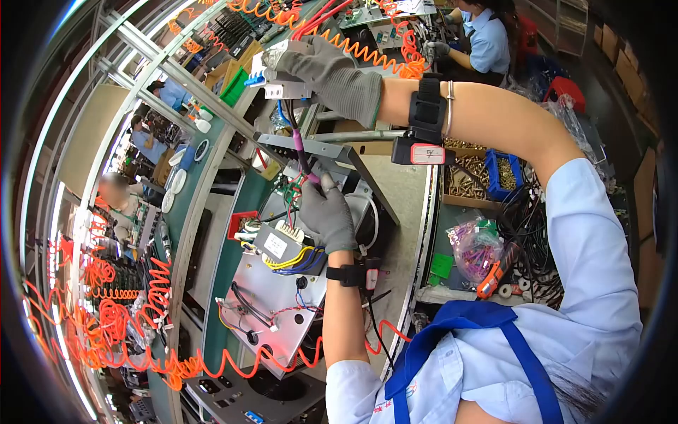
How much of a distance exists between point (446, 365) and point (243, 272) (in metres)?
0.521

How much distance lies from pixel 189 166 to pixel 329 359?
2.617 feet

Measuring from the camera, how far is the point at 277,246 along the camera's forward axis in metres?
0.376

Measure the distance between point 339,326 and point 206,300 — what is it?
104.5cm

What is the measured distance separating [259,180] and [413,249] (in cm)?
79.1

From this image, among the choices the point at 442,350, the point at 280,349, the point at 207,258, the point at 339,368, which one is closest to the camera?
the point at 442,350

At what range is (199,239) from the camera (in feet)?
3.631

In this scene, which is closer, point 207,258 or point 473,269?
point 473,269

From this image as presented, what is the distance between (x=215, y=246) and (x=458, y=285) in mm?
1157

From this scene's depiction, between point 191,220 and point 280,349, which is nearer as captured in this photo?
point 280,349

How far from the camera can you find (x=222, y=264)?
0.999 m

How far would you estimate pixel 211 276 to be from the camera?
1.003 meters

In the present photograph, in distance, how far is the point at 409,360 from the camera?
0.223 m

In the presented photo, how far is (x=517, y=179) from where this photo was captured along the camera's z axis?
18.76 inches

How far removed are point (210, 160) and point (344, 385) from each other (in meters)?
0.742

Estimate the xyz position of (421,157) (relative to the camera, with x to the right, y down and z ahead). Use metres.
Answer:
(0.088, -0.050, 0.217)

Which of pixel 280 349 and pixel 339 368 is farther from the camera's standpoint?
pixel 280 349

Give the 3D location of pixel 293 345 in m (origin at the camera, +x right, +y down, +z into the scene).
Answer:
(-0.102, 0.316, 0.404)

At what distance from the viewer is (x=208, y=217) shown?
1128 millimetres

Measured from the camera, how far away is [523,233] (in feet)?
1.482

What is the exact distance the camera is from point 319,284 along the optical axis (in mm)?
431

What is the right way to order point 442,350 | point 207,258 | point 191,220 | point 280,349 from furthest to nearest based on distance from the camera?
point 207,258 → point 191,220 → point 280,349 → point 442,350

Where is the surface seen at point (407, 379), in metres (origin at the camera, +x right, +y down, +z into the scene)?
(0.086, 0.218, 0.195)
